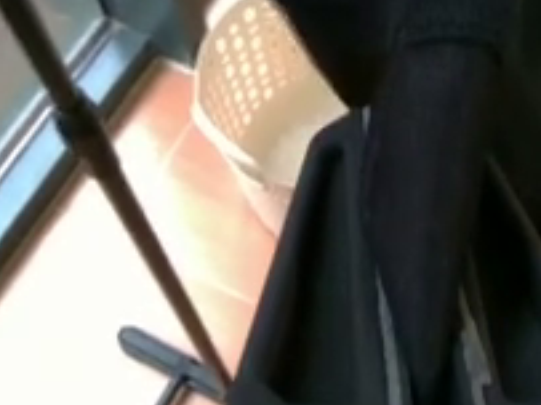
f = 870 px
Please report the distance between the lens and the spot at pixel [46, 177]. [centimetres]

150.3

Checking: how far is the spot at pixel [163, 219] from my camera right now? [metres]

1.505

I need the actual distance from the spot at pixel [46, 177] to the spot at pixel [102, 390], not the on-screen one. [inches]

14.9

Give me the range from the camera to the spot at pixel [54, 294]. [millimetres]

1460

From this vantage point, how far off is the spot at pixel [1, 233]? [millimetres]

1460

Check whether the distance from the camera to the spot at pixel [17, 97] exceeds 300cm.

no

